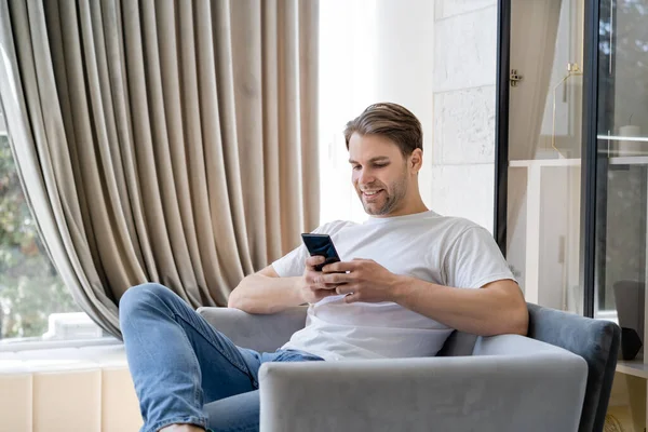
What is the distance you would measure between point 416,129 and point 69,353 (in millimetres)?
1848

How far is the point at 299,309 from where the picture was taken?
7.50ft

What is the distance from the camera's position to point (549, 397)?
1.60 m

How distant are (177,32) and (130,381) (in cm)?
146

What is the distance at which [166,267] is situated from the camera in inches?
128

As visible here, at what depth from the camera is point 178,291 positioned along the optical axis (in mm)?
3242

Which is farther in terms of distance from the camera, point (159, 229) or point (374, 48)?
point (374, 48)

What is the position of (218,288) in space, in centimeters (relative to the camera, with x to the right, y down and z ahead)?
(-45, 31, 333)

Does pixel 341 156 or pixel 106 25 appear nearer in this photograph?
pixel 106 25

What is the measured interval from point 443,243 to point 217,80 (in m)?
1.71

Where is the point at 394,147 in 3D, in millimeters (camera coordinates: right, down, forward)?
(190, -184, 2078)

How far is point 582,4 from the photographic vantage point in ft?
8.66

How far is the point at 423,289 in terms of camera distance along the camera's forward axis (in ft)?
6.04

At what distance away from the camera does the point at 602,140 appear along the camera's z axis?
253 centimetres

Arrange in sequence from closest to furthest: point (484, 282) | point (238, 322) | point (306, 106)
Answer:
point (484, 282)
point (238, 322)
point (306, 106)

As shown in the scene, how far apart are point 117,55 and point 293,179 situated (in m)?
0.92

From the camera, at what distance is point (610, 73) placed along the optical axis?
2.50m

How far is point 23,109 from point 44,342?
99cm

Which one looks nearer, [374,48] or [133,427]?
[133,427]

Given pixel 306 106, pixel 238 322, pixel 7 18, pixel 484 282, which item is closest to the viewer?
pixel 484 282

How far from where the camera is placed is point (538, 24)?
289 centimetres

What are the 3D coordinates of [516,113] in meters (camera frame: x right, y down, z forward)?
(0.75, -0.40, 3.01)

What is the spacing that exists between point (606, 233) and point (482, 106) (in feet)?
2.86
